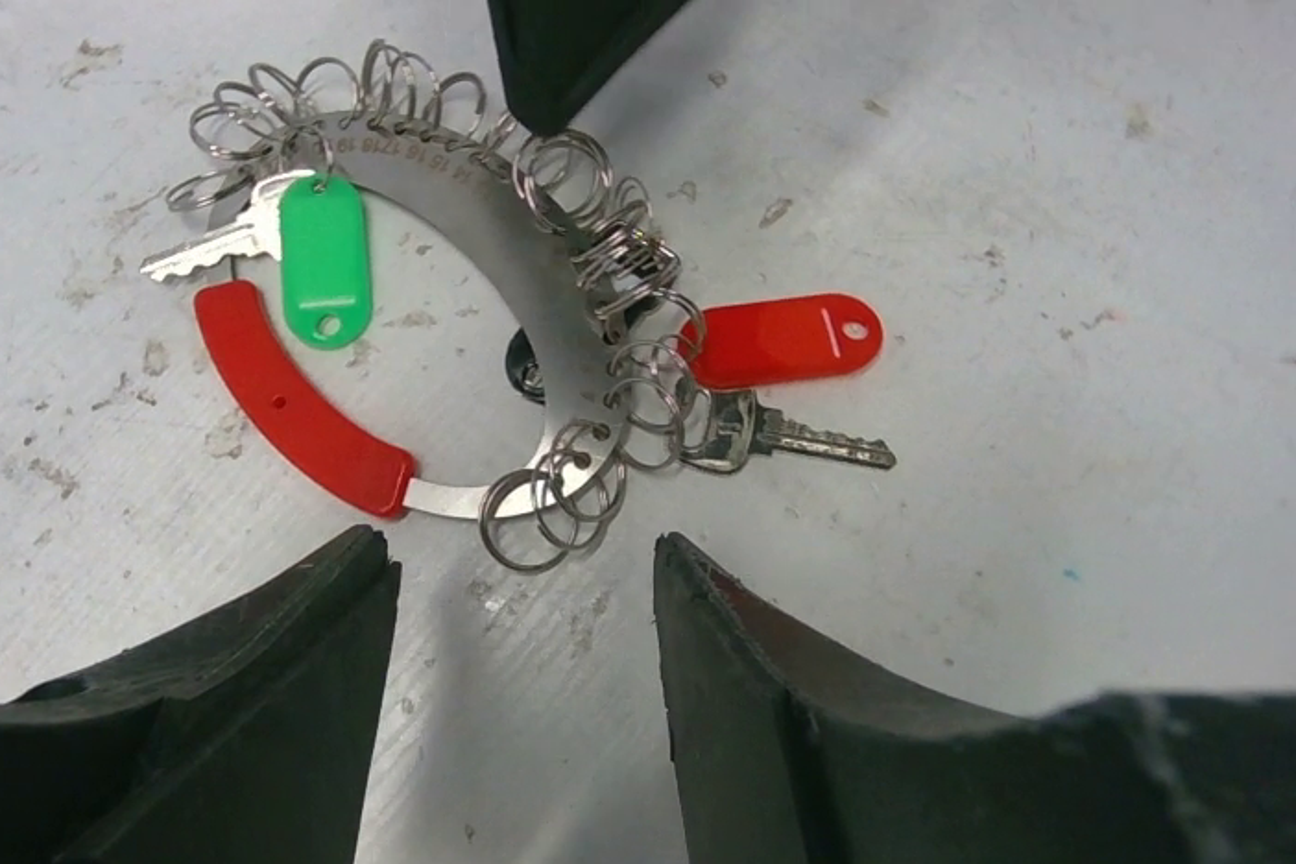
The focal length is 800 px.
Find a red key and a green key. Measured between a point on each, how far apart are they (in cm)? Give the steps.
Red key: at (792, 340), depth ≈ 19.2 cm
Green key: at (324, 263), depth ≈ 20.7 cm
Offset across the image ≈ 11.9 cm
Depth offset = 20.7 - 19.2 = 1.5 cm
Distance = √(offset across the image² + depth offset²) = √(11.9² + 1.5²) = 12.0 cm
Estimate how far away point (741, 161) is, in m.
0.21
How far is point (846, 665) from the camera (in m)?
0.08
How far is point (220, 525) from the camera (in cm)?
19.5
